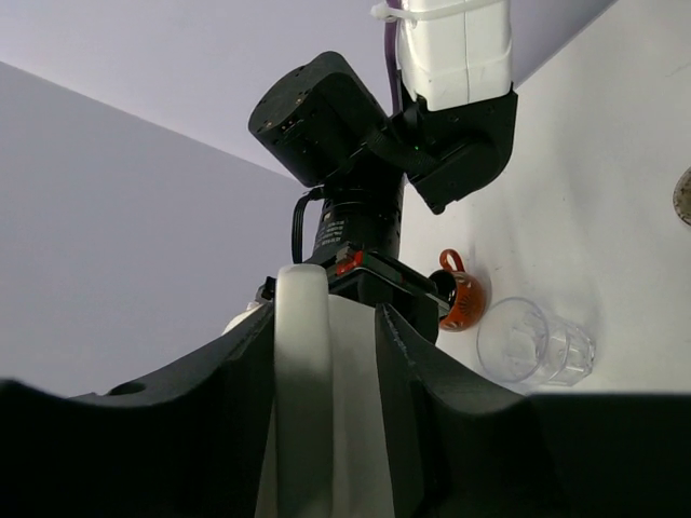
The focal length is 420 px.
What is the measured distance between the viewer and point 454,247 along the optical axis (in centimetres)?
65.1

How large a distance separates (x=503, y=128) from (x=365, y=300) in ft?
0.46

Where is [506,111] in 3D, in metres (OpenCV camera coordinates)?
(0.096, -0.088, 0.247)

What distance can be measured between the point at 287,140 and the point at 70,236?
1.674 ft

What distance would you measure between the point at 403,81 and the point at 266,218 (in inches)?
22.36

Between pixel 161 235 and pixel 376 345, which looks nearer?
pixel 376 345

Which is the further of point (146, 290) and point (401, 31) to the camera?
point (146, 290)

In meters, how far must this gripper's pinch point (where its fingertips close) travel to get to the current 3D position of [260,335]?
0.04

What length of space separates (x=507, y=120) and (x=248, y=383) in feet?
0.73

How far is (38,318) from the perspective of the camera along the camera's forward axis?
1.772ft

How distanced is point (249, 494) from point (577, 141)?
550mm

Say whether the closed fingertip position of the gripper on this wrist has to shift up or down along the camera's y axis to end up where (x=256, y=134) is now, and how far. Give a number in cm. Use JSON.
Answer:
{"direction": "up", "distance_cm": 9.2}

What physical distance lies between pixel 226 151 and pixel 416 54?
657 mm

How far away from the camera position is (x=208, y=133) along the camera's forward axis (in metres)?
0.78

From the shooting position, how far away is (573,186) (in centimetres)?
49.7

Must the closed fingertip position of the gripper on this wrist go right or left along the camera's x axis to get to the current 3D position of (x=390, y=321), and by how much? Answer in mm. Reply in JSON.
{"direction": "right", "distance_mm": 19}

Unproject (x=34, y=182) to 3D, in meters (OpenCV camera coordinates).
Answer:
(-0.448, -0.114, 0.604)

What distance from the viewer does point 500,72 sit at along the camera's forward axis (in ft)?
0.76

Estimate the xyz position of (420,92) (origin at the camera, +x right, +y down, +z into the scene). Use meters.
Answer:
(0.044, -0.097, 0.240)

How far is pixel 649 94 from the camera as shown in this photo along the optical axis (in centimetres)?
44.9

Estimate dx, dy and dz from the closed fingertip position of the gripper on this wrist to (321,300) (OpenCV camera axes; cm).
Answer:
(-0.1, -0.6, -2.6)

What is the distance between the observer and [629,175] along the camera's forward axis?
0.44 meters

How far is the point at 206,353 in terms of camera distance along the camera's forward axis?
0.10 meters

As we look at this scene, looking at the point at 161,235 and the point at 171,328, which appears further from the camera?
the point at 161,235

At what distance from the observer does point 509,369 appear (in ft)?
1.63

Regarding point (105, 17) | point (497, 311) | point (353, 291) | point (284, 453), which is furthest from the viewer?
point (105, 17)

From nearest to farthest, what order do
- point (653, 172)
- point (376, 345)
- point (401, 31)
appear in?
point (376, 345)
point (401, 31)
point (653, 172)
